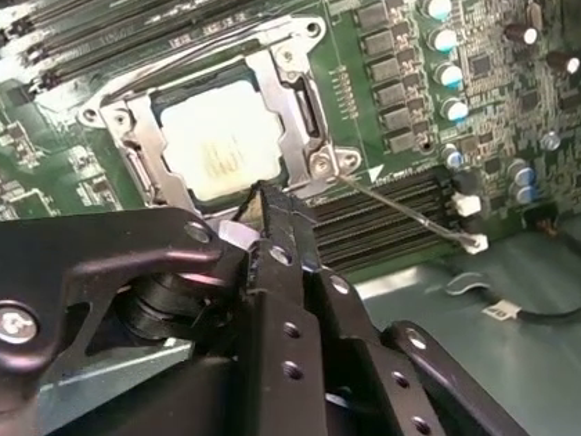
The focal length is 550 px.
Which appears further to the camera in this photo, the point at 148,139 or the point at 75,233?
the point at 148,139

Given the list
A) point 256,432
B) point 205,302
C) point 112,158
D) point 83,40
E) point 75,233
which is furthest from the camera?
point 112,158

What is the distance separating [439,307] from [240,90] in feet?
0.415

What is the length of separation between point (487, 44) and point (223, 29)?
0.102m

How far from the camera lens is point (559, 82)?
0.232 meters

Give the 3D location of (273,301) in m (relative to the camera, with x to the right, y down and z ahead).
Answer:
(-0.003, 0.015, 0.099)

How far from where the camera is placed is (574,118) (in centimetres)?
24.0

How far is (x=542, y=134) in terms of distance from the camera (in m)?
0.242

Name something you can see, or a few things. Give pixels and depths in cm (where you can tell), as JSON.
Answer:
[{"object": "thin wire locking lever", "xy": [406, 209]}, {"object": "cpu cover", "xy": [298, 105], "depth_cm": 21.9}]

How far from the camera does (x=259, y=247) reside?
0.123m

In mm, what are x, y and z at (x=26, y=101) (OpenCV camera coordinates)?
(-105, -47, 212)

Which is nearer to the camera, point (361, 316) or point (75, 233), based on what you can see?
point (75, 233)

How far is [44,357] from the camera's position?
65 mm

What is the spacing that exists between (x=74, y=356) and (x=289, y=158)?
150 mm

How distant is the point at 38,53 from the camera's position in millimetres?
201

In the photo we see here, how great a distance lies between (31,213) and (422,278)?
0.598 feet

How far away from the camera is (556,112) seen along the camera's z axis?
238 mm

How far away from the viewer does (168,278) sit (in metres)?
0.103
